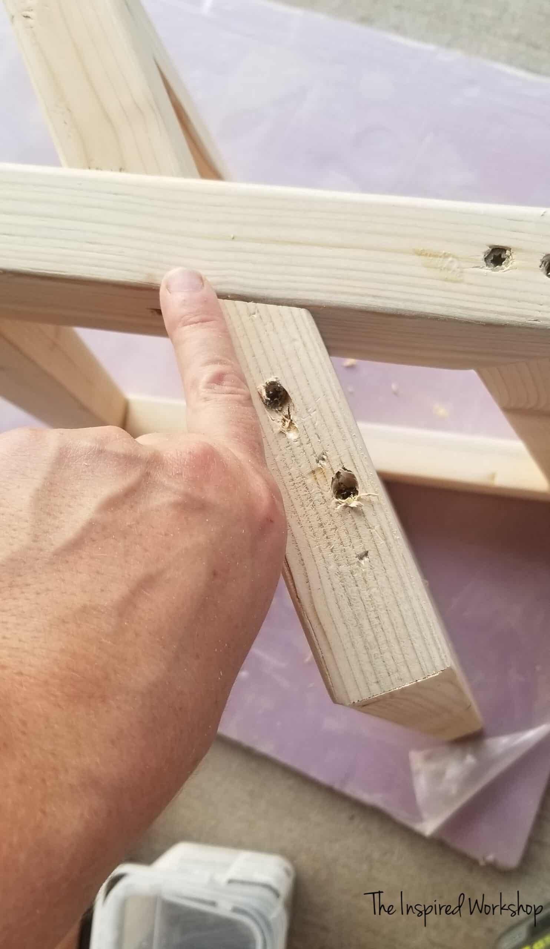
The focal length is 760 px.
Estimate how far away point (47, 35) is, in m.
0.358
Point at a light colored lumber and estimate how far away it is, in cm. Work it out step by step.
Location: (344, 537)
Opposite edges: (257, 306), (424, 731)
Size in pixels = sqrt((424 - 257)^2 + (731 - 306)^2) = 457 px
True size: about 18.0 cm
Depth = focal length * true size / size in pixels = 760 * 18.0 / 457 = 29.9 cm
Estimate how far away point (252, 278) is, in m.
0.299
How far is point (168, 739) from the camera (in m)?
0.260
